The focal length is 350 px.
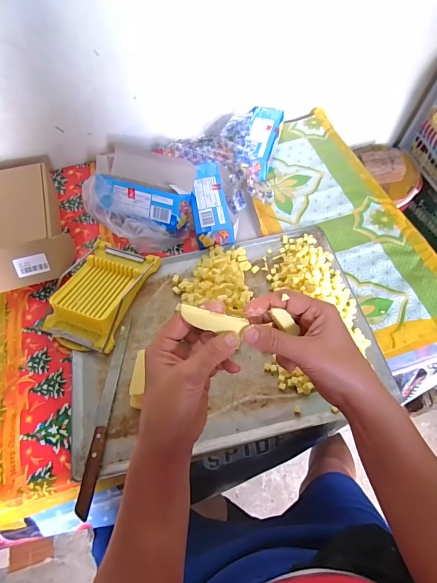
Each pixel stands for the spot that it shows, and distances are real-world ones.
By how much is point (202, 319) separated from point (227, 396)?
0.219 m

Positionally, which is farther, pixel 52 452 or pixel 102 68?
pixel 102 68

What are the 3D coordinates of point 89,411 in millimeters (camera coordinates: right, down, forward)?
(-184, 171, 492)

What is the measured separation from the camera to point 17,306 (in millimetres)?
593

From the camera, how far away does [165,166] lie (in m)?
0.642

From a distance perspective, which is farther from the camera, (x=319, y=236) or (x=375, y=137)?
(x=375, y=137)

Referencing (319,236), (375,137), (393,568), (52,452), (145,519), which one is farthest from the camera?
(375,137)

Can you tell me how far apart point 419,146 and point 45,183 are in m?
0.891

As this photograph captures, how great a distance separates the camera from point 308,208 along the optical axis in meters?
0.669

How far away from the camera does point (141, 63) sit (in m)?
0.657

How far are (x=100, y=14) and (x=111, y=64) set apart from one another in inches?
2.83

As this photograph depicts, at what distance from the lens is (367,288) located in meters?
0.570

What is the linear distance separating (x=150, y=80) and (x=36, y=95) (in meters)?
0.214

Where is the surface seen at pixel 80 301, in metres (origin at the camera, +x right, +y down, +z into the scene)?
(-0.218, 0.016, 0.546)

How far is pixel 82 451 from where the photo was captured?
0.466 meters

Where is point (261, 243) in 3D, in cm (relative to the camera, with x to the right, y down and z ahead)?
(7.8, -8.6, 62.6)

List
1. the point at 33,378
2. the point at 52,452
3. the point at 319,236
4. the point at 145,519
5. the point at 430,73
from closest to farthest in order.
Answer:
the point at 145,519, the point at 52,452, the point at 33,378, the point at 319,236, the point at 430,73

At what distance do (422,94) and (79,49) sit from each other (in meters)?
0.784

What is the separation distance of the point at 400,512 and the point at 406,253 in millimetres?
423

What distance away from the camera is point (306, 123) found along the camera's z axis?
2.581 feet

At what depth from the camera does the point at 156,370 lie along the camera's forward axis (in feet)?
1.008

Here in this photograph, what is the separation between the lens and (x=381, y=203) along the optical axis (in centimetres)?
65.8

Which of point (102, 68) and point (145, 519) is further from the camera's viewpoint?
point (102, 68)
